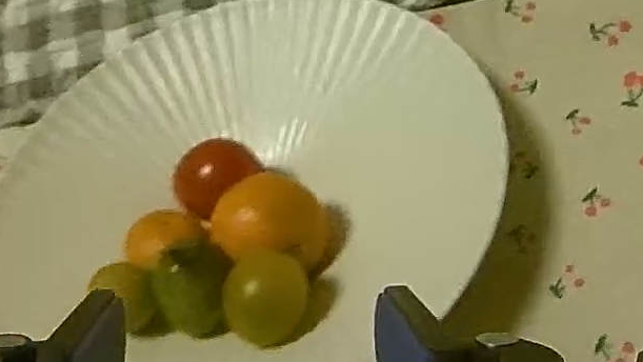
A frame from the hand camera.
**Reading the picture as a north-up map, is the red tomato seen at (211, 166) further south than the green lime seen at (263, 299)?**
No.

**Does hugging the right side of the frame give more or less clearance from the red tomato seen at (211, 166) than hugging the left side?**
More.

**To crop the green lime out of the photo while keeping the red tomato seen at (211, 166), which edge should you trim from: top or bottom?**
Bottom.

